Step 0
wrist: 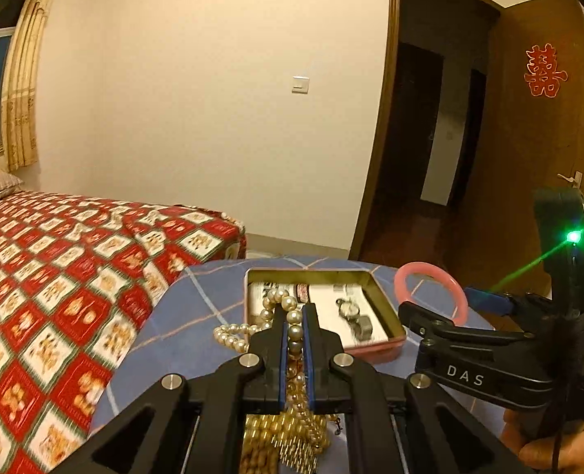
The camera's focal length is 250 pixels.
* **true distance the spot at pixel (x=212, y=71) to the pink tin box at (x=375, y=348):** 155.4 cm
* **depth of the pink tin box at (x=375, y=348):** 26.4 cm
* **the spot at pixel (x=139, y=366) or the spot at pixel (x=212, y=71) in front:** The spot at pixel (x=139, y=366)
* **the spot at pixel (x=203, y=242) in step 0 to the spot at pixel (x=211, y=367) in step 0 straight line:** 31.0 cm
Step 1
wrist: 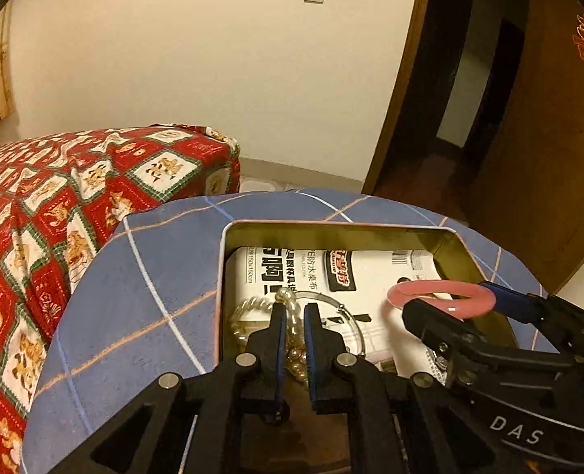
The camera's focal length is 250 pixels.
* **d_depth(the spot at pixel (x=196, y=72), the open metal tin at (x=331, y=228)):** 83.8 cm
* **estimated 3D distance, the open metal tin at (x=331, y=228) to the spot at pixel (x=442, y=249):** 12.1 cm
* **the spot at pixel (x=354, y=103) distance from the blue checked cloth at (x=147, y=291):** 121.2 cm
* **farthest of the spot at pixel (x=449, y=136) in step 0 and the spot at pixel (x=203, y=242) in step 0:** The spot at pixel (x=449, y=136) in step 0
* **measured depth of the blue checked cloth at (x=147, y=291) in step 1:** 15.9 cm
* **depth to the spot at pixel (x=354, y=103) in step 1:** 106.9 cm
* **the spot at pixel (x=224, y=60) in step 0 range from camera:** 116.4 cm
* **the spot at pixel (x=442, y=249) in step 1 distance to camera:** 20.9 cm
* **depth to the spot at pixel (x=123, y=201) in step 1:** 24.2 cm
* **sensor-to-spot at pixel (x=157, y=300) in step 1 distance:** 15.7 cm
